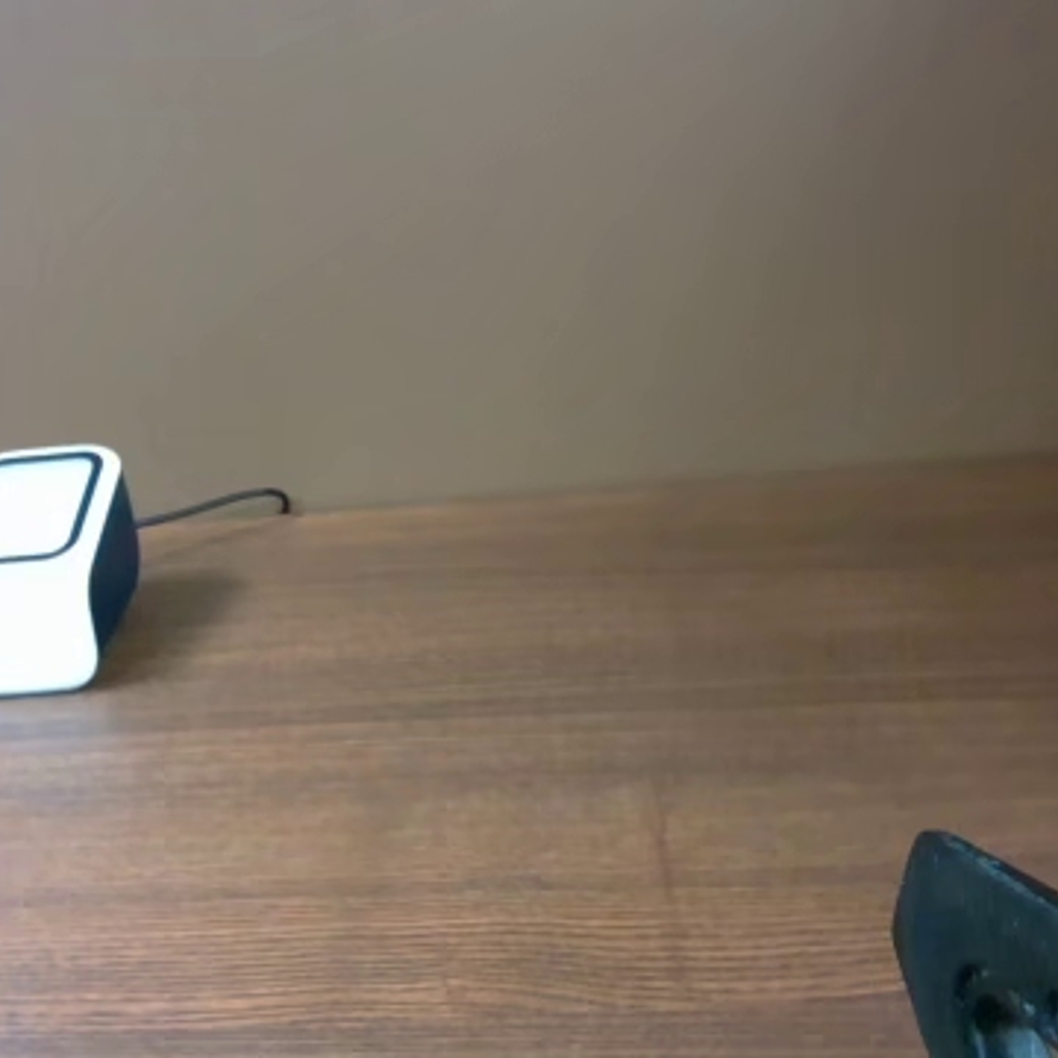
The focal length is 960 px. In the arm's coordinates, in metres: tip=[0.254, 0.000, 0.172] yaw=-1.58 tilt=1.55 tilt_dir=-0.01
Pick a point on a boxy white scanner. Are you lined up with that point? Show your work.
Boxy white scanner: pixel (24, 583)
Where the gripper would land, going straight down: below the image
Error right in the image ≈ -0.213 m
Error up in the image ≈ 0.327 m
Image right, in the arm's axes = (cos(yaw), sin(yaw)) = (cos(-1.58), sin(-1.58)) = (-0.009, -1.000)
Image up, in the arm's axes = (-sin(yaw), cos(yaw)) = (1.000, -0.009)
Move = error right × image right + error up × image up = -0.213 × (-0.009, -1.000) + 0.327 × (1.000, -0.009) = (0.329, 0.210) m
Target = tip + move = (0.254, 0.000) + (0.329, 0.210) = (0.583, 0.210) m
Distance to move = √(0.329² + 0.210²) = 0.390 m
Lined up (within 0.02 m)? 0.390 ≥ 0.02, so no
